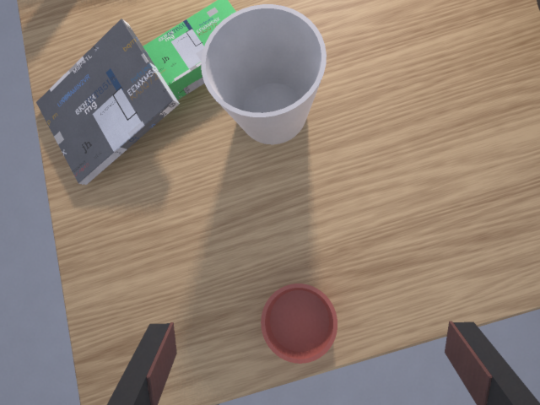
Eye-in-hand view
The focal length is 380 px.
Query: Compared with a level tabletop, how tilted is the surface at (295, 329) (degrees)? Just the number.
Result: 0
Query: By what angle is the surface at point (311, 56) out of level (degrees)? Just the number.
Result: 81
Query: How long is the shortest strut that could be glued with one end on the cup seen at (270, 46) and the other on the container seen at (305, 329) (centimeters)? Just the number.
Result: 10.8
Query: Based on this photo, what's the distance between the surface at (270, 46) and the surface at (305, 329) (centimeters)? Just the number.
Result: 20.9
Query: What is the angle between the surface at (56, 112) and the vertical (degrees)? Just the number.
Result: 75
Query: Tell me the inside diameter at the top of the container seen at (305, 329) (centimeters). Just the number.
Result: 4.7
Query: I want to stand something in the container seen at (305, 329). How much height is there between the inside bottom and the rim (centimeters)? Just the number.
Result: 1.6
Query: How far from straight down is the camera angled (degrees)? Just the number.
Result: 14
